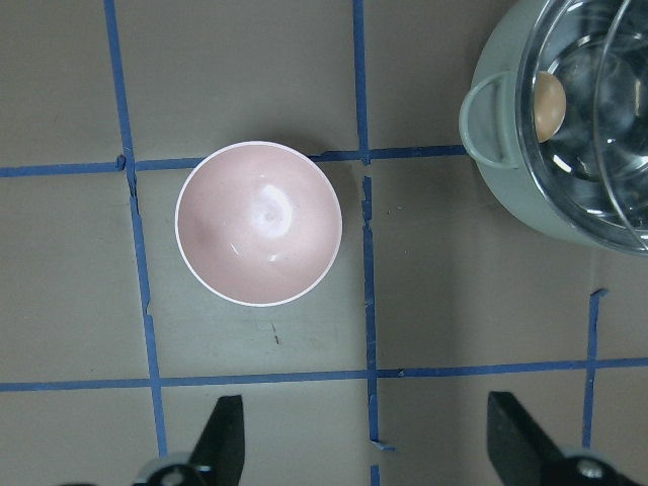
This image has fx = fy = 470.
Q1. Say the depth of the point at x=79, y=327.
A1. approximately 51 cm

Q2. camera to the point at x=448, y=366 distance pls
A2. approximately 51 cm

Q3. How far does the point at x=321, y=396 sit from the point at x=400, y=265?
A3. approximately 17 cm

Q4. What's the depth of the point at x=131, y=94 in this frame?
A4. approximately 46 cm

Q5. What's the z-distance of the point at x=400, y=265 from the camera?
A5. approximately 49 cm

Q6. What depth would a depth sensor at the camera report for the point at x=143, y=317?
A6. approximately 51 cm

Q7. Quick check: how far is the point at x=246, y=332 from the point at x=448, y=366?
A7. approximately 22 cm

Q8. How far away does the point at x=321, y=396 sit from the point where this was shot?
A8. approximately 52 cm

